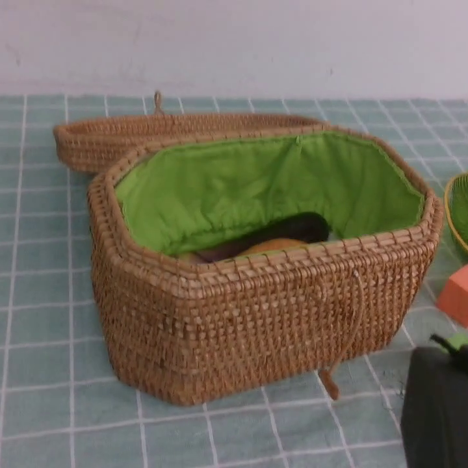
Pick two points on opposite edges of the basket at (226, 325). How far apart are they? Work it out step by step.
Actual size ≈ 20.9 cm
Opposite edges: (261, 130), (274, 381)
Size in the image = √((274 - 261)² + (381 - 130)²) = 251 px
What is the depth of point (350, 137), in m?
0.517
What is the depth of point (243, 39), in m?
0.739
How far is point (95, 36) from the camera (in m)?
0.723
